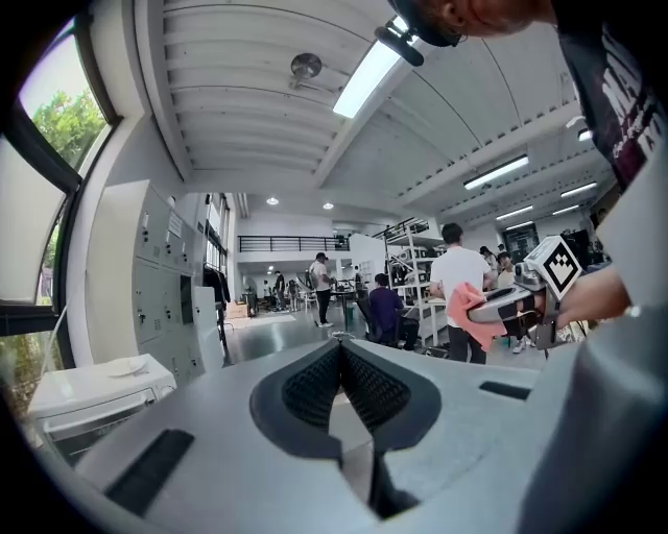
Compute the depth of point (447,212) in camera coordinates. A rough figure will do. Tell me briefly.
Answer: That's 3.9m.
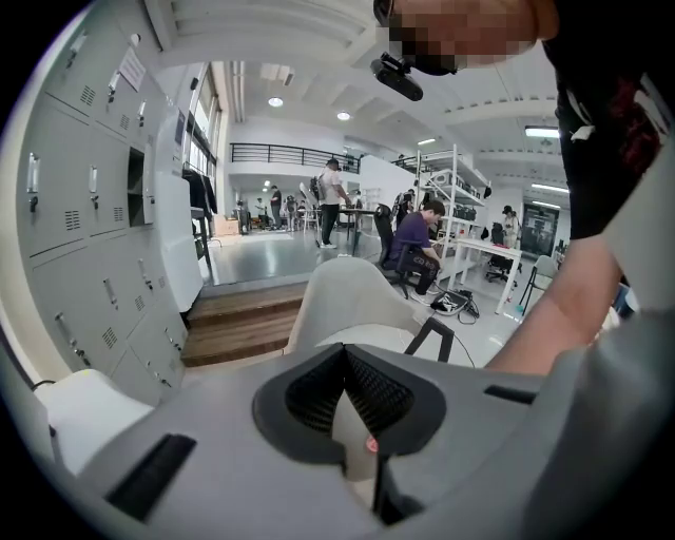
Compute the depth of point (244,253) in camera coordinates. A rough figure will do. Tell me briefly.
Answer: That's 2.4m.
